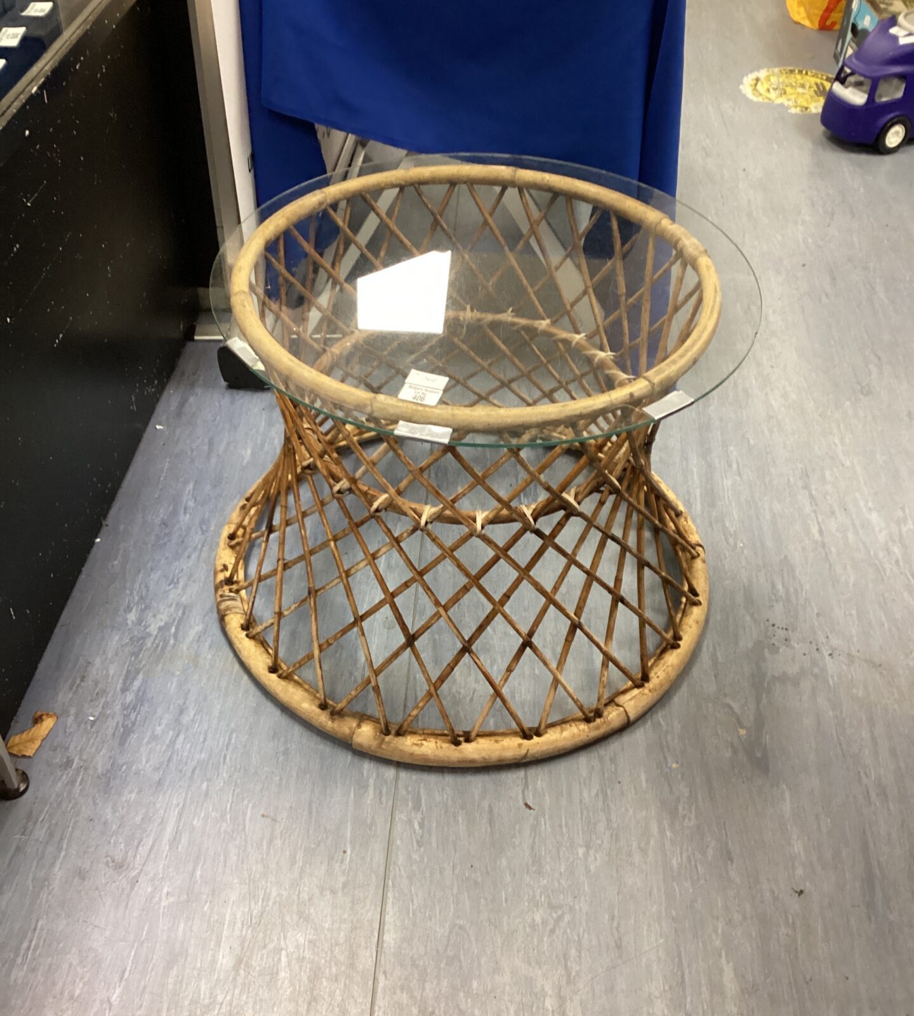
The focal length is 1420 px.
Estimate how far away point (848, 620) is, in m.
1.67
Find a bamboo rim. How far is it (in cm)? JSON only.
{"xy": [477, 411], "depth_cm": 126.6}
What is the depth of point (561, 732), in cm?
150.9
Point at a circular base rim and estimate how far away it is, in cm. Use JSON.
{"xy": [482, 744], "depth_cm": 149.4}
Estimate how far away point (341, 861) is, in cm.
144.1
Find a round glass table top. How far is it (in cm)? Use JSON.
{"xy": [487, 302], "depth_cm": 157.0}
